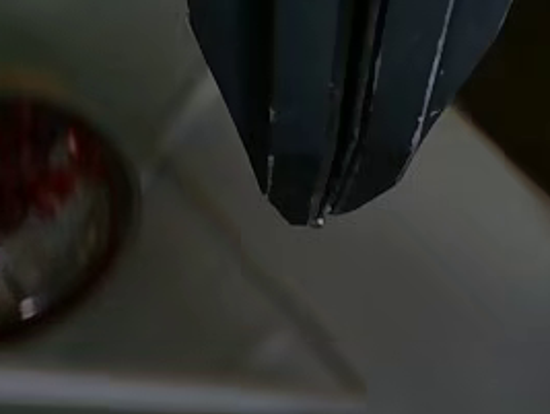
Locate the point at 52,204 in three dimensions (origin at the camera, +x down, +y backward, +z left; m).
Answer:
(-0.001, -0.411, 0.111)

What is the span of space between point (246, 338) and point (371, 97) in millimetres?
360

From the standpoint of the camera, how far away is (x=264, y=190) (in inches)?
3.86

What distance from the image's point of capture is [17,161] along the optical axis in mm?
388

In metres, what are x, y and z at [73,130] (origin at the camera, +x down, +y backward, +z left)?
(-0.035, -0.383, 0.093)

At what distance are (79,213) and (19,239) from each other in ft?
0.112

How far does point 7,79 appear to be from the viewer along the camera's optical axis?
1.187 feet

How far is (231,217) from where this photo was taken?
466 mm

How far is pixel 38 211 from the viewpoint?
412 millimetres

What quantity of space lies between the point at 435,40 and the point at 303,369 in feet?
1.127

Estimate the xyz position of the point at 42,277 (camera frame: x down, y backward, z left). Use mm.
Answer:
(37, -424, 121)

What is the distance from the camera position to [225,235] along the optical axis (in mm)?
465

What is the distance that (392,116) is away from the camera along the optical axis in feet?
0.287

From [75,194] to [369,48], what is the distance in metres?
0.345

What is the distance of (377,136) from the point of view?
90 millimetres

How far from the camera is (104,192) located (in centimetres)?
40.6

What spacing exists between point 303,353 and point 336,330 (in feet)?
0.071
